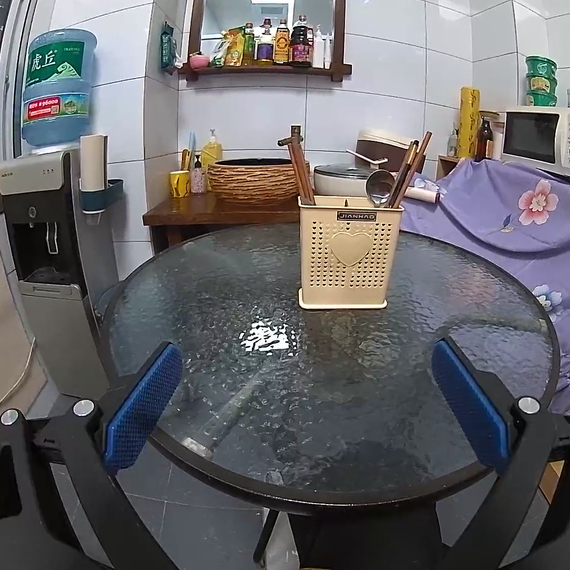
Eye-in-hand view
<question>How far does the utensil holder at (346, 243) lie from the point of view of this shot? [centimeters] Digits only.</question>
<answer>41.8</answer>
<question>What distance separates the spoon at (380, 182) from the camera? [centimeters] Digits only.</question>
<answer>44.9</answer>
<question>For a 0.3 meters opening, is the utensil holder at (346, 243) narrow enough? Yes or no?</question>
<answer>yes</answer>
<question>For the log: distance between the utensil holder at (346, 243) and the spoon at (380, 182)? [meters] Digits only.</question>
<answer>0.113</answer>
